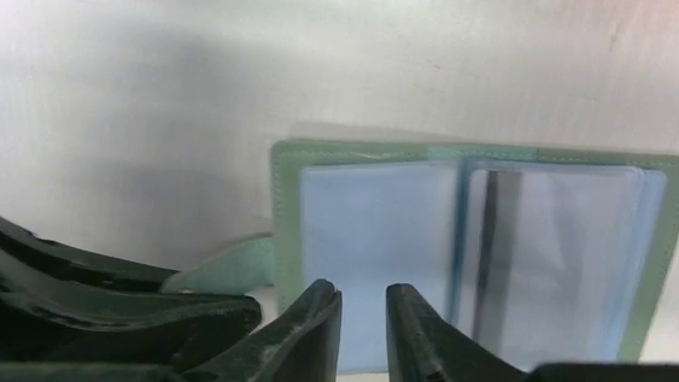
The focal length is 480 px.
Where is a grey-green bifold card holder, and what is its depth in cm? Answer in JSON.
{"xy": [538, 248], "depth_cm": 18.7}
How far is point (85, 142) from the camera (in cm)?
20.0
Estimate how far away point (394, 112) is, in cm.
18.0
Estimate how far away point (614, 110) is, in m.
0.17
